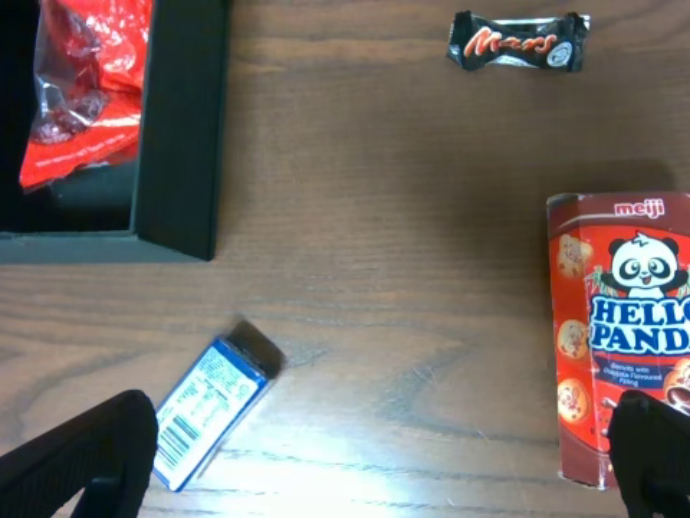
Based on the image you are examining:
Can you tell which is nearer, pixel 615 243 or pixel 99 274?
pixel 615 243

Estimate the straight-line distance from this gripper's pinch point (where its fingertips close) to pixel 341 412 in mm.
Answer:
183

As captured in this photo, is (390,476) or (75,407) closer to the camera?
(390,476)

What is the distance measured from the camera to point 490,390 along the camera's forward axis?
0.258m

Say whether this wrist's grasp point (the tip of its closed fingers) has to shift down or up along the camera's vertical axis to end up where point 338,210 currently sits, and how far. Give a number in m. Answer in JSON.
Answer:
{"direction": "up", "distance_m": 0.064}

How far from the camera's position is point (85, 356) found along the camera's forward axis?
0.977 feet

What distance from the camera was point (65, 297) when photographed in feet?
1.004

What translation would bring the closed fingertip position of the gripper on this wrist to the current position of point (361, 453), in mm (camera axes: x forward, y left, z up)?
(169, -3, -76)

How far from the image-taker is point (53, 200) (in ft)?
1.036

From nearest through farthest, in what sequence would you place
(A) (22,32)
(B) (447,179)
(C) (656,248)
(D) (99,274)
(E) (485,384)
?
(C) (656,248)
(E) (485,384)
(B) (447,179)
(D) (99,274)
(A) (22,32)

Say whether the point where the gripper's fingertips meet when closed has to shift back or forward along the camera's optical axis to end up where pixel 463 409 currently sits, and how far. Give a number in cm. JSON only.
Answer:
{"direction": "forward", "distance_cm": 16.5}

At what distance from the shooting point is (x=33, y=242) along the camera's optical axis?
0.223 m

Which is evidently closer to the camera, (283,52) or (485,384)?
(485,384)

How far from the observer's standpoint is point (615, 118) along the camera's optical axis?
0.271 meters

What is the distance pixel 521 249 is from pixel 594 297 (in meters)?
0.058

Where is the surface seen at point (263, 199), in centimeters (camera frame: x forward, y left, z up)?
(29.7, 5.0, 3.7)

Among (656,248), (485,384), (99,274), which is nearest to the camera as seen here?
(656,248)

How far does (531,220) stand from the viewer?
0.270 meters

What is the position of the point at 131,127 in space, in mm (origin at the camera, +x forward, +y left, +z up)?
(271, 120, 74)

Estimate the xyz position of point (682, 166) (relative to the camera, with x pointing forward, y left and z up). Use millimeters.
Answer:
(261, -201, 55)

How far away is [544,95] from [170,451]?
0.299 m

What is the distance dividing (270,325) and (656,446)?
0.757 feet

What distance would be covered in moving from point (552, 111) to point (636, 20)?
0.269 ft

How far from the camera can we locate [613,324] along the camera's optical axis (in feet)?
0.705

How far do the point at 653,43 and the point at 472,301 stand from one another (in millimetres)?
199

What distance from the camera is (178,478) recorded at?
255 mm
